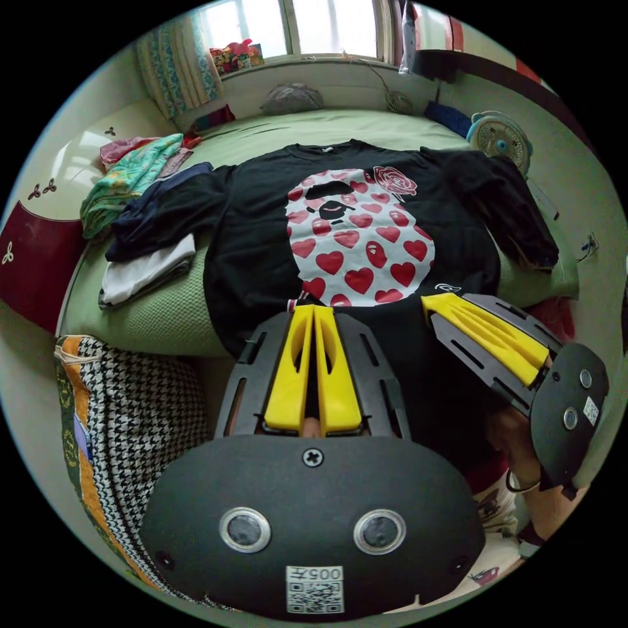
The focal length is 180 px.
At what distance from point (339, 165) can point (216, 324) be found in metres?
0.41

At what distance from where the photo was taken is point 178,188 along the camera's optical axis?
285mm

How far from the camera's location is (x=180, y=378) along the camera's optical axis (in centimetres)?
46.6

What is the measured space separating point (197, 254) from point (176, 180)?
0.28 m

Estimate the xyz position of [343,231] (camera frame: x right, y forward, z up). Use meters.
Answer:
(0.040, 0.254, 0.128)

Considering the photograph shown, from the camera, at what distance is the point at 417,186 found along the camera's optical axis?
290 mm

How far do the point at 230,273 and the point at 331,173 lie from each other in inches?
11.18

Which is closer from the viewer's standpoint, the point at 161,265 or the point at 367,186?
the point at 161,265

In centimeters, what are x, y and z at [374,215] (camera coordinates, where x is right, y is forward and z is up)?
(9.4, 26.3, 16.6)

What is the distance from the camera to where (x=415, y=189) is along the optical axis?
28.9cm

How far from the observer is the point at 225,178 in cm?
31.1

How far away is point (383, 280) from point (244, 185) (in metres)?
0.34

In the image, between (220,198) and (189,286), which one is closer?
(189,286)

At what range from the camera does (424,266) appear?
0.23m

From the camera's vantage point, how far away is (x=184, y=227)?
260mm

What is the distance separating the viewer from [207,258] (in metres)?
0.26

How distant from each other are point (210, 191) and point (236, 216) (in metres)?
0.11

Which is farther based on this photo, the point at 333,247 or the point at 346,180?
the point at 346,180

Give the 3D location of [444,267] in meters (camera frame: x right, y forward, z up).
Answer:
(0.194, 0.233, 0.076)

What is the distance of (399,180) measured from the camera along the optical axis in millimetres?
300
